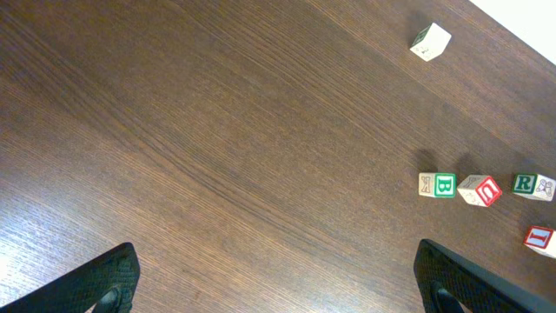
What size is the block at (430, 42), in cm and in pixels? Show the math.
True span ≈ 3.8 cm
Endpoints: (418, 33), (442, 51)
Span in the image = sqrt((442 - 418)^2 + (51 - 33)^2) = 30 px
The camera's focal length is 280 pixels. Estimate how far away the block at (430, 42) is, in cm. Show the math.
Distance = focal length * true span / span in the image = 280 * 3.8 / 30 = 35.5 cm
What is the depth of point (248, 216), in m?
0.34
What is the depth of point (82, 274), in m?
0.07
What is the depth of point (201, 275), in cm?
33.3
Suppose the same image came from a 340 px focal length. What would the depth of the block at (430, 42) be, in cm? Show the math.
Distance = focal length * true span / span in the image = 340 * 3.8 / 30 = 43.1 cm
